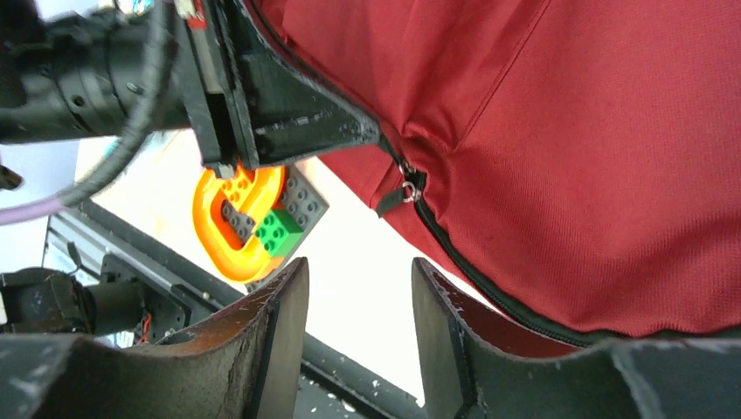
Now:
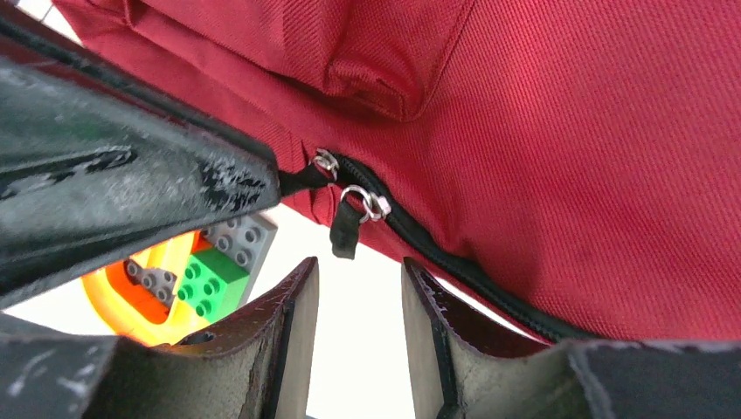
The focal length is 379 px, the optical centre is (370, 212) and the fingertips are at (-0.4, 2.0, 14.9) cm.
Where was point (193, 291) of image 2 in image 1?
[266, 232]
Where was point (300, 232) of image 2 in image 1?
[347, 211]
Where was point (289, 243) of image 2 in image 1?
[335, 218]
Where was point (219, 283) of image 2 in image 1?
[284, 231]
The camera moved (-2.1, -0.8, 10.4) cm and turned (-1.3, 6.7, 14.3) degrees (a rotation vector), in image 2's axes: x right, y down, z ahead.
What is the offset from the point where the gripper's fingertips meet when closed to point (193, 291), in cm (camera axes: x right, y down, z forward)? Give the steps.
Same point in image 1: (266, 232)
Lens distortion: small
Without the rotation = (266, 232) rotated by (1.3, -6.7, -14.3) degrees = (225, 256)
Disparity in y = 256 - 291 = -35 px
Pixels from centre = 256 - 212 = 44 px
Depth = (focal length * move down - pixels from centre * move ahead) / disparity = (379 * (-0.8) - 44 * 10.4) / (-35) = (-303.2 - 457.6) / (-35) = -760.8 / (-35) = 21.7 cm
Right of the camera = (x - centre x) * depth / focal length = (193 - 370) * 21.7 / 379 = -10.1 cm
Down from the camera = (y - centre y) * depth / focal length = (291 - 212) * 21.7 / 379 = 4.5 cm
From the fingertips = (right, down, depth) - fingertips = (-10.1, 4.5, 21.7) - (-0.4, 2.0, 14.9) = (-9.7, 2.5, 6.8) cm
Between the fingers? no
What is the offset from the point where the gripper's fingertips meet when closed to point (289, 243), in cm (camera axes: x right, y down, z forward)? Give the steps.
Same point in image 1: (335, 218)
Lens distortion: small
Without the rotation = (335, 218) rotated by (1.3, -6.7, -14.3) degrees = (292, 224)
Disparity in y = 224 - 243 = -19 px
Pixels from centre = 224 - 212 = 12 px
Depth = (focal length * move down - pixels from centre * move ahead) / disparity = (379 * (-0.8) - 12 * 10.4) / (-19) = (-303.2 - 124.8) / (-19) = -428 / (-19) = 22.5 cm
Right of the camera = (x - centre x) * depth / focal length = (289 - 370) * 22.5 / 379 = -4.8 cm
Down from the camera = (y - centre y) * depth / focal length = (243 - 212) * 22.5 / 379 = 1.8 cm
From the fingertips = (right, down, depth) - fingertips = (-4.8, 1.8, 22.5) - (-0.4, 2.0, 14.9) = (-4.4, -0.2, 7.6) cm
Between the fingers? no
